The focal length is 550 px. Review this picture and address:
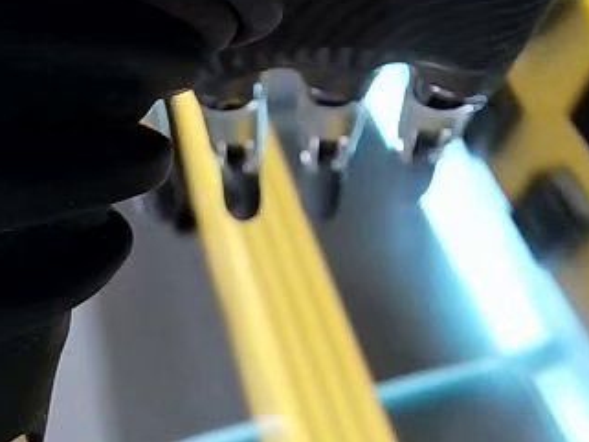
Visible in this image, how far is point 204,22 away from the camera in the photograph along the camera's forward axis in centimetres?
6.5

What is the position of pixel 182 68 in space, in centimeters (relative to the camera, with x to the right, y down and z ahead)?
(-1.3, -1.7, 6.6)

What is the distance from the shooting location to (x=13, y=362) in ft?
0.211

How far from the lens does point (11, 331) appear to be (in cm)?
5.8

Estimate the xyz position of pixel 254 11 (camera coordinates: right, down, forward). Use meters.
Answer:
(-0.005, -0.024, 0.068)

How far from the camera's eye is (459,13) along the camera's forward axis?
9.7 centimetres

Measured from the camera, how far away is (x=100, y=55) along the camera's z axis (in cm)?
5.5

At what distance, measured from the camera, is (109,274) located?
2.76 inches

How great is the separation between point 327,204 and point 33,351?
159 mm

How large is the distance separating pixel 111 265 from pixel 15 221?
19 millimetres

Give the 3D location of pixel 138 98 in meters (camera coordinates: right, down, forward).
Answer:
(-0.018, -0.014, 0.063)

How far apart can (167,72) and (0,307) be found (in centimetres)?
3.2

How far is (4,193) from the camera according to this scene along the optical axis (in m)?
0.051

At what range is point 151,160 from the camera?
0.225 feet

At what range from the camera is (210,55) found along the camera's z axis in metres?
0.071
